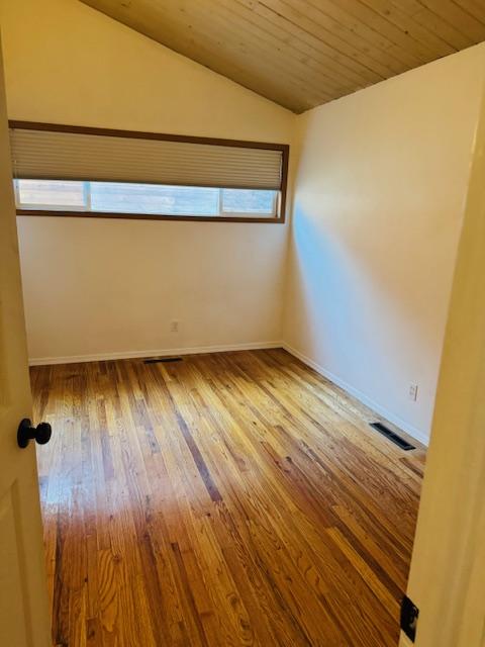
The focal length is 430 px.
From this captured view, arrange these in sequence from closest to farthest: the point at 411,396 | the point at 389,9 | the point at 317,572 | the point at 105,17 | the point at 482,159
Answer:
the point at 482,159 < the point at 317,572 < the point at 389,9 < the point at 411,396 < the point at 105,17

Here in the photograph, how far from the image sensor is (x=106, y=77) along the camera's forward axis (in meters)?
3.77

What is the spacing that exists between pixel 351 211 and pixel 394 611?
2862mm

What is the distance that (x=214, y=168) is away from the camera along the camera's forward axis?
4309mm

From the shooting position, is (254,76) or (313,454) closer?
(313,454)

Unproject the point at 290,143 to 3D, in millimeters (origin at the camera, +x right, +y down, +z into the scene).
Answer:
(498, -1871, 4508)

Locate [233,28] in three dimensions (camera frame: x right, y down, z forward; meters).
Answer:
(-0.06, -2.16, 3.19)

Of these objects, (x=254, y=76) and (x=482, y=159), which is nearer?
(x=482, y=159)

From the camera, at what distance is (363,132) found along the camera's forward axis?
3.43m

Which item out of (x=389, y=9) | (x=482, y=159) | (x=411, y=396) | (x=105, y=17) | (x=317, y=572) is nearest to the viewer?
(x=482, y=159)

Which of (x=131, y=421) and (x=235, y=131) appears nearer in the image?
(x=131, y=421)

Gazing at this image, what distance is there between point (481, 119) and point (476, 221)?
11cm

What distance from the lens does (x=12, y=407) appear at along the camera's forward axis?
1.00m

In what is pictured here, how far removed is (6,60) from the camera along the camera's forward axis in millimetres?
3496

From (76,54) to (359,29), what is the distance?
237 centimetres

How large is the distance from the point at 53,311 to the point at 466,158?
3.56 metres

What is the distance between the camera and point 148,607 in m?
1.68

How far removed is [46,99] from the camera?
12.0 feet

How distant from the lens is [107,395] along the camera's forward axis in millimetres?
3582

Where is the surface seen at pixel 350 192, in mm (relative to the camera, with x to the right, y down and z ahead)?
(907, -1103, 3664)

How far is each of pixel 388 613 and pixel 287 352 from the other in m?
3.29

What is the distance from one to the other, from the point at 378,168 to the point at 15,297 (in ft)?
9.74

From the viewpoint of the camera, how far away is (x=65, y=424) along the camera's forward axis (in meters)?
3.10
